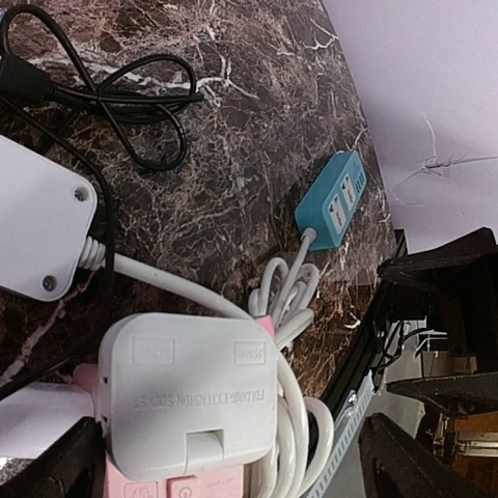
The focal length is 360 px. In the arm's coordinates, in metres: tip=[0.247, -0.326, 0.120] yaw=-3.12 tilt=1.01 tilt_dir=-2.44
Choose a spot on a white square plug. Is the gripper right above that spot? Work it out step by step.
White square plug: pixel (192, 400)
Going straight down, the gripper lands at: (190, 425)
Offset right in the picture ≈ 0.002 m
Offset up in the picture ≈ 0.008 m
Picture right, in the arm's axes = (cos(yaw), sin(yaw)) = (cos(-3.12), sin(-3.12)) = (-1.000, -0.022)
Picture up, in the arm's axes = (-sin(yaw), cos(yaw)) = (0.022, -1.000)
Move = offset right × picture right + offset up × picture up = 0.002 × (-1.000, -0.022) + 0.008 × (0.022, -1.000) = (-0.002, -0.008) m
Goal = tip + move = (0.247, -0.326) + (-0.002, -0.008) = (0.245, -0.334) m
Distance to move = √((-0.002)² + (-0.008)²) = 0.008 m
Lined up (within 0.02 m)? 0.008 < 0.02, so yes
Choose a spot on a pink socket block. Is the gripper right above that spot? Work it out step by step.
Pink socket block: pixel (178, 485)
Going straight down, the gripper lands at: (190, 425)
Offset right in the picture ≈ 0.004 m
Offset up in the picture ≈ -0.029 m
Picture right, in the arm's axes = (cos(yaw), sin(yaw)) = (cos(-3.12), sin(-3.12)) = (-1.000, -0.022)
Picture up, in the arm's axes = (-sin(yaw), cos(yaw)) = (0.022, -1.000)
Move = offset right × picture right + offset up × picture up = 0.004 × (-1.000, -0.022) + (-0.029) × (0.022, -1.000) = (-0.005, 0.029) m
Goal = tip + move = (0.247, -0.326) + (-0.005, 0.029) = (0.242, -0.297) m
Distance to move = √((-0.005)² + 0.029²) = 0.029 m
Lined up (within 0.02 m)? 0.029 ≥ 0.02, so no
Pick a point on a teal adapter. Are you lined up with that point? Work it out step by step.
Teal adapter: pixel (332, 197)
Going straight down, the gripper lands at: (190, 425)
Offset right in the picture ≈ 0.246 m
Offset up in the picture ≈ 0.140 m
Picture right, in the arm's axes = (cos(yaw), sin(yaw)) = (cos(-3.12), sin(-3.12)) = (-1.000, -0.022)
Picture up, in the arm's axes = (-sin(yaw), cos(yaw)) = (0.022, -1.000)
Move = offset right × picture right + offset up × picture up = 0.246 × (-1.000, -0.022) + 0.140 × (0.022, -1.000) = (-0.243, -0.145) m
Goal = tip + move = (0.247, -0.326) + (-0.243, -0.145) = (0.004, -0.471) m
Distance to move = √((-0.243)² + (-0.145)²) = 0.283 m
Lined up (within 0.02 m)? 0.283 ≥ 0.02, so no
